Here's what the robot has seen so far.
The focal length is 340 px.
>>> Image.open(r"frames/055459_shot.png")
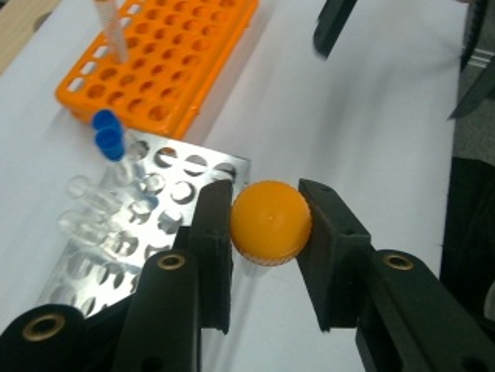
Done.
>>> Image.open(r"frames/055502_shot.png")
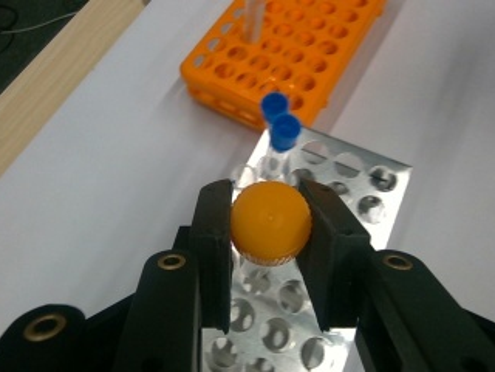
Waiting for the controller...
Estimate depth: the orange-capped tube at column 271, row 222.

about 8.3 cm

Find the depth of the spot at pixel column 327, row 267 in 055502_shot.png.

about 7.7 cm

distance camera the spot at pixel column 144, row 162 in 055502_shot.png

about 31.4 cm

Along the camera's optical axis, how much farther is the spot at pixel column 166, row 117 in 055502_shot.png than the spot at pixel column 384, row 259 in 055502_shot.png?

about 26.0 cm

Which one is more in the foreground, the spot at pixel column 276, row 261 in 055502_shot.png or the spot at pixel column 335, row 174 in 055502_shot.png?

the spot at pixel column 276, row 261 in 055502_shot.png

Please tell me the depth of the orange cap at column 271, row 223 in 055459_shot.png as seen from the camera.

about 8.3 cm

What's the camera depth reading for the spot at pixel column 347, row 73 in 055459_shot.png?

about 38.2 cm

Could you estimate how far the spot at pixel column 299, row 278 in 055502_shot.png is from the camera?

about 19.8 cm

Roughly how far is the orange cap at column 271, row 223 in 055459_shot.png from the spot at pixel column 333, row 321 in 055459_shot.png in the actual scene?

about 2.7 cm

